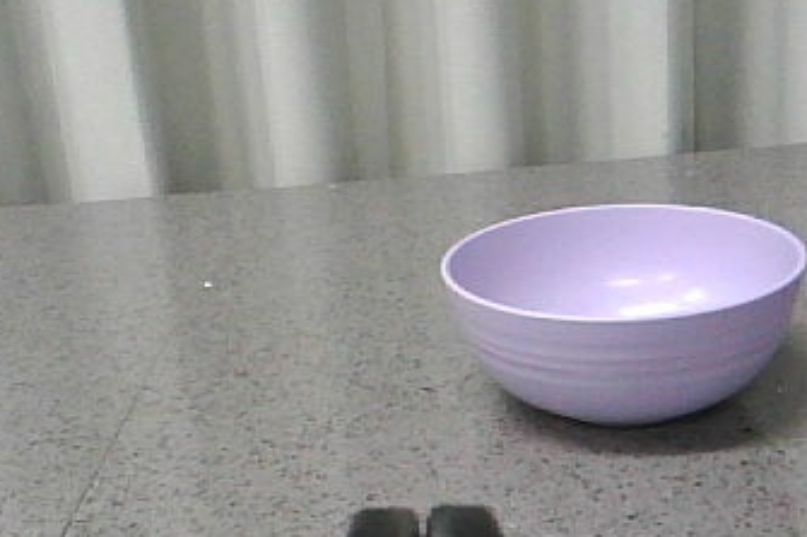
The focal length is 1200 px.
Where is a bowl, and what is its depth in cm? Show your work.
Location: (567, 333)
Edge pixels: (456, 315), (788, 315)
Size in pixels = 788 − 456 = 332 px
Real size ≈ 11.5 cm
Depth = focal length × real size ÷ size in pixels = 1200 × 11.5 ÷ 332 = 41.6 cm
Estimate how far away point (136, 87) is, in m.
0.82
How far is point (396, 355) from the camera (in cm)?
53.0
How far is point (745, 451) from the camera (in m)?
0.42
